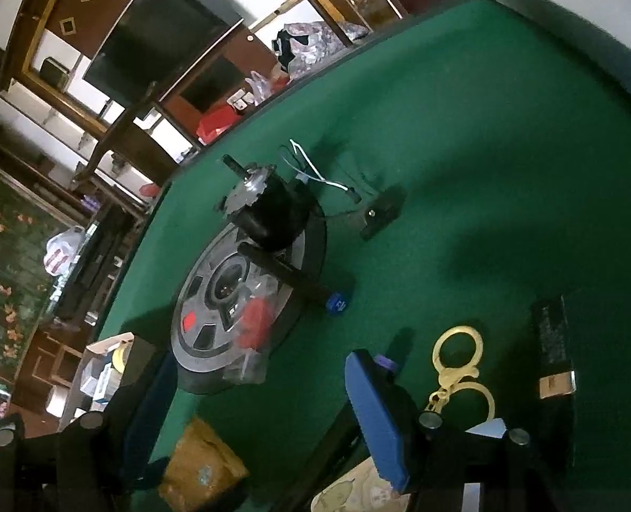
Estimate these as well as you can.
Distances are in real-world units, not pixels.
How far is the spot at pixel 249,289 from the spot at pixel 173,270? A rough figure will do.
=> 20 cm.
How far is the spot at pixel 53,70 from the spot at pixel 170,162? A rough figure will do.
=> 214 cm.
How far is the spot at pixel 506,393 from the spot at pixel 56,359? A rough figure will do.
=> 292 cm.
